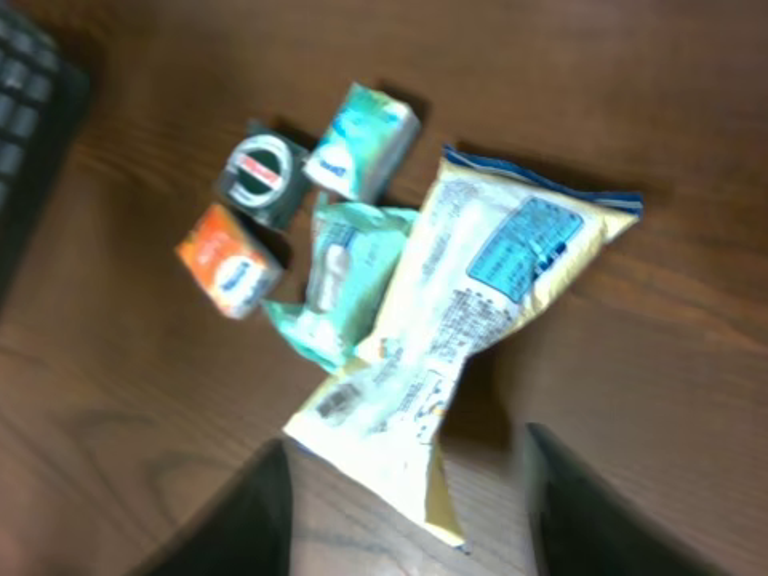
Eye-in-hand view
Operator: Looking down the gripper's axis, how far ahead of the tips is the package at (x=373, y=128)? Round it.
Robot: about 29 cm
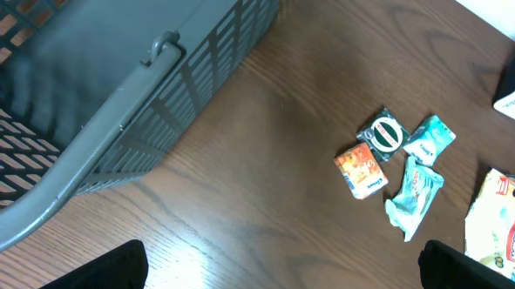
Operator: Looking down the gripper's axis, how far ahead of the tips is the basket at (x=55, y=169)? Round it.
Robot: about 5 cm
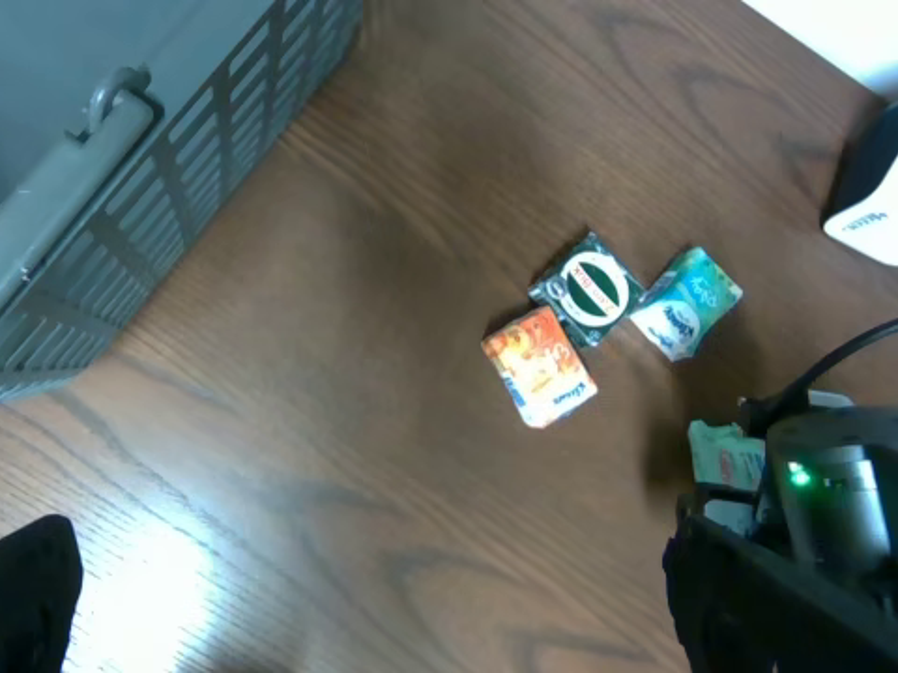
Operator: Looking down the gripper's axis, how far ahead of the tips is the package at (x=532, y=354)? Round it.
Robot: about 31 cm
